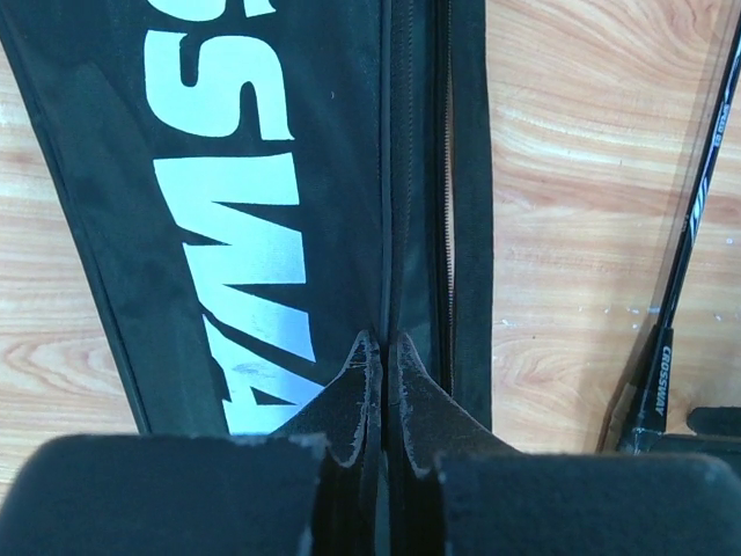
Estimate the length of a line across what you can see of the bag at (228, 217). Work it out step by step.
Real size ≈ 17.9 cm
Opposite edges: (67, 217), (491, 217)
Apparent size = 491 - 67 = 424 px
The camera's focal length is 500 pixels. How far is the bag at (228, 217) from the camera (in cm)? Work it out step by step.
Depth = focal length × real size / apparent size = 500 × 17.9 / 424 = 21.1 cm
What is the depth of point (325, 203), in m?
0.211
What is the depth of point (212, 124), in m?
0.201
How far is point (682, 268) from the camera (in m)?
0.254
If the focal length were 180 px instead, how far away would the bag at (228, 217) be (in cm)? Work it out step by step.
Depth = focal length × real size / apparent size = 180 × 17.9 / 424 = 7.6 cm
